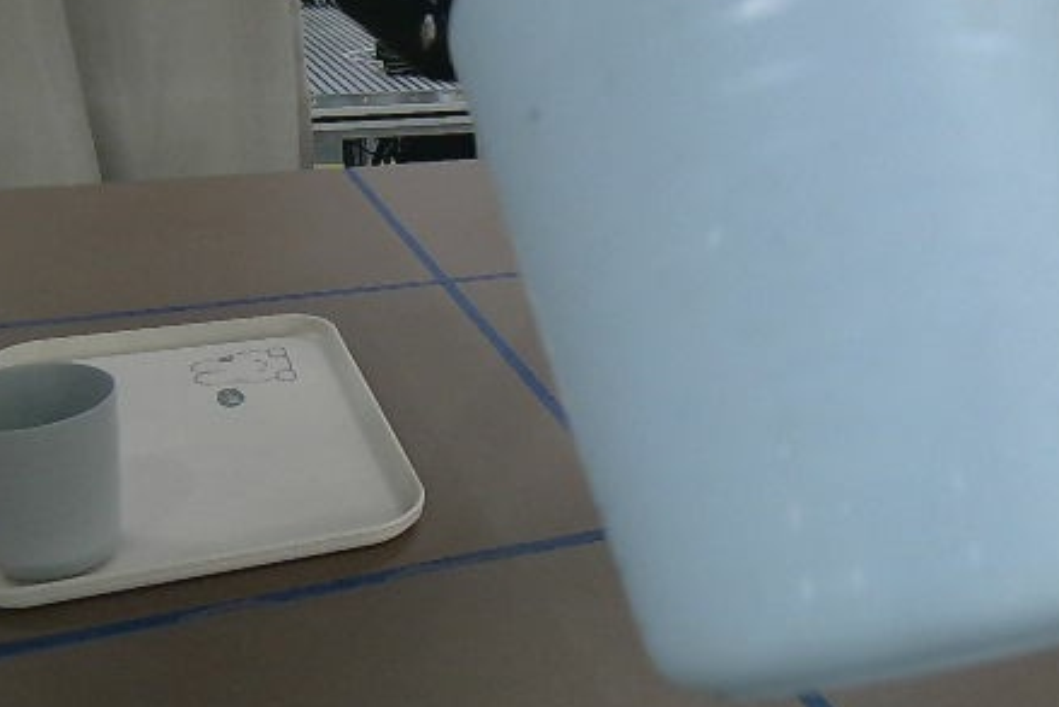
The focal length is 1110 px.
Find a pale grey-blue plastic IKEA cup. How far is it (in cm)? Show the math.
Pixel: (27, 433)
Edge pixels: (19, 365), (37, 579)
Size in the image = sqrt((37 - 19)^2 + (579 - 365)^2) = 215 px
Actual size: about 10.1 cm
Depth = focal length * actual size / size in the image = 1110 * 10.1 / 215 = 52.1 cm
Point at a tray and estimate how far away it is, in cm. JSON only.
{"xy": [264, 457], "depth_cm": 63.4}
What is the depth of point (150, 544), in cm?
55.1
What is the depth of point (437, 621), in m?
0.504
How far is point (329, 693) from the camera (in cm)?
45.8
